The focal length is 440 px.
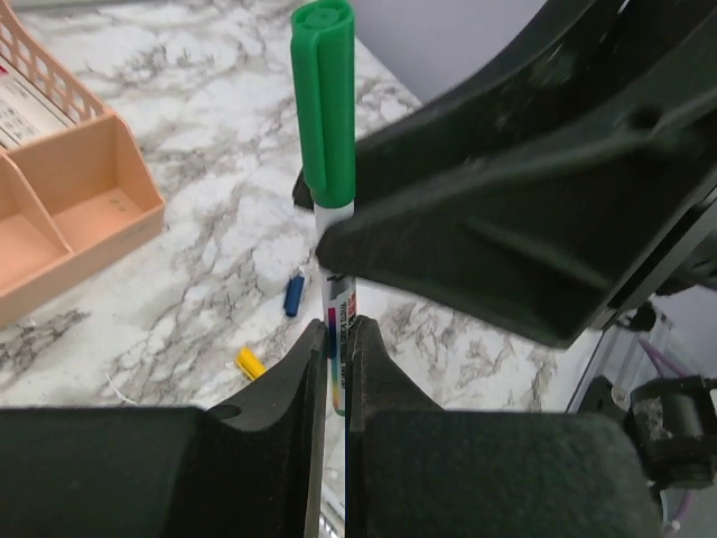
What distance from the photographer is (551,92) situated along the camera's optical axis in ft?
0.462

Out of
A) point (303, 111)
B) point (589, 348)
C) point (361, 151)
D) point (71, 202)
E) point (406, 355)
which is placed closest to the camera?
point (303, 111)

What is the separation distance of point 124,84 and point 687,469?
2.127 feet

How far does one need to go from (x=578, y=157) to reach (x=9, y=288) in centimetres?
34.1

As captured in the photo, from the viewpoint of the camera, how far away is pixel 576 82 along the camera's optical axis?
0.142m

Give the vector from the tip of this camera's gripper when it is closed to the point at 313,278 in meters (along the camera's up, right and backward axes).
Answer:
(0.015, -0.043, -0.293)

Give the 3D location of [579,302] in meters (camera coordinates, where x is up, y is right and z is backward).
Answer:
(-0.008, 0.063, -0.127)

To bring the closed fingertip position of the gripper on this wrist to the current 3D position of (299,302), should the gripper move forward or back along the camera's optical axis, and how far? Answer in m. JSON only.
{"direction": "forward", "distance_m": 0.264}

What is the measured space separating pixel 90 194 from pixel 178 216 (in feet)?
0.241

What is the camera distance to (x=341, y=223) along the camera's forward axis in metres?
0.104

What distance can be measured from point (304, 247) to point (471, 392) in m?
0.230

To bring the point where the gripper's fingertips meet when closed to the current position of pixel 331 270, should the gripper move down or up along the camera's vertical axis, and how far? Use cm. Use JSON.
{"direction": "up", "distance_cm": 2.0}

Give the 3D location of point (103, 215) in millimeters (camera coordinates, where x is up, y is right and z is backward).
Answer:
(52, -225, -379)

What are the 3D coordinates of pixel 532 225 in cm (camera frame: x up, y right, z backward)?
(1.3, 4.5, -11.6)

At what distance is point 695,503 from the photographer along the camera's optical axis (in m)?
0.505

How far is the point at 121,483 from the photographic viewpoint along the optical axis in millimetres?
30

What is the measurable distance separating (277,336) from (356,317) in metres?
0.266

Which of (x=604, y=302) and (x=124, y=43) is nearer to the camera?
(x=604, y=302)

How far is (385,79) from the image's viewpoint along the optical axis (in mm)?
679

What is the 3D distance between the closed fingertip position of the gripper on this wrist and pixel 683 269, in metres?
0.126

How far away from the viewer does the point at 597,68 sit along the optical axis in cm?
13.8

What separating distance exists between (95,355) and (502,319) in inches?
12.52

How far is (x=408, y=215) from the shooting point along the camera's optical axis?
0.337 feet

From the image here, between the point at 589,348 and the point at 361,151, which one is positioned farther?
the point at 589,348

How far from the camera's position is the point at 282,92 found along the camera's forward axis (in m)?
0.562

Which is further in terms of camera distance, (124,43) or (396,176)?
(124,43)

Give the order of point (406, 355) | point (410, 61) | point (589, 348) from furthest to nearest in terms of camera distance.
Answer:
1. point (410, 61)
2. point (589, 348)
3. point (406, 355)
